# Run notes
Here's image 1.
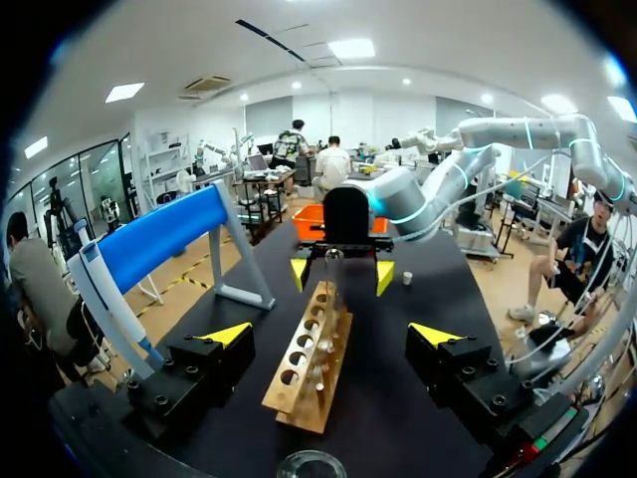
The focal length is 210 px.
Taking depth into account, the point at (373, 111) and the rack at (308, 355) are 5.43 meters apart.
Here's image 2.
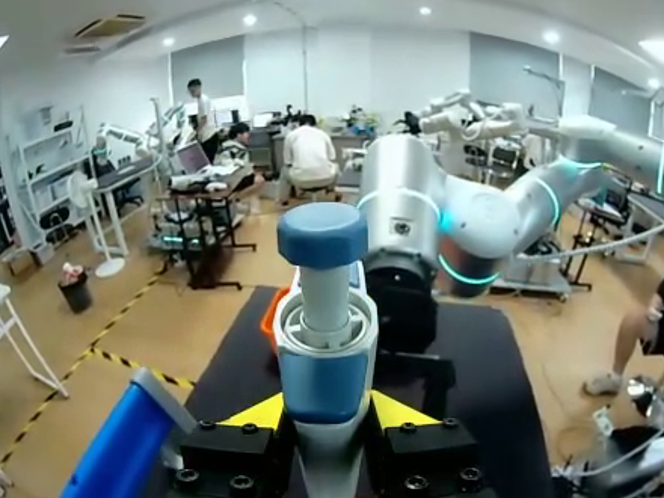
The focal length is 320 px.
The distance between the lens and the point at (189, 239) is 2.50 meters.
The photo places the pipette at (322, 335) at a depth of 0.08 meters.
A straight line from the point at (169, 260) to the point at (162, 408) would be 2.58 meters long.
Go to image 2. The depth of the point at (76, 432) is 1.04 meters.
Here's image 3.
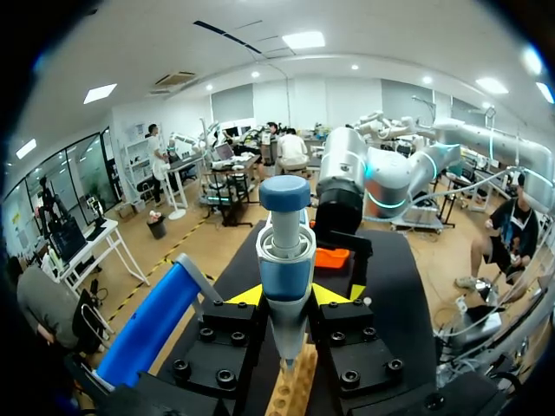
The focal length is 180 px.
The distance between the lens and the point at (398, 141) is 3.61 meters.
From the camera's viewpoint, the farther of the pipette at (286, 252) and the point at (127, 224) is the point at (127, 224).
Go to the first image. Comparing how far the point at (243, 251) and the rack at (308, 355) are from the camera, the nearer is the rack at (308, 355).
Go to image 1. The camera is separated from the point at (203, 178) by 2.70 meters.
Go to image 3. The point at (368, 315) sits 0.07 meters from the camera.
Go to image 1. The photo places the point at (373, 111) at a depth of 4.25 meters.
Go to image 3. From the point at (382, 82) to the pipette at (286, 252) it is 5.70 meters.
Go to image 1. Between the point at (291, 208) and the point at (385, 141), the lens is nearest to the point at (291, 208).
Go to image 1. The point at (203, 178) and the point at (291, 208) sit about 1.54 meters from each other.
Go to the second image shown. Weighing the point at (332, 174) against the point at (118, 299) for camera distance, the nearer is the point at (118, 299).
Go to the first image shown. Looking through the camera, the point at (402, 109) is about 4.06 meters away.
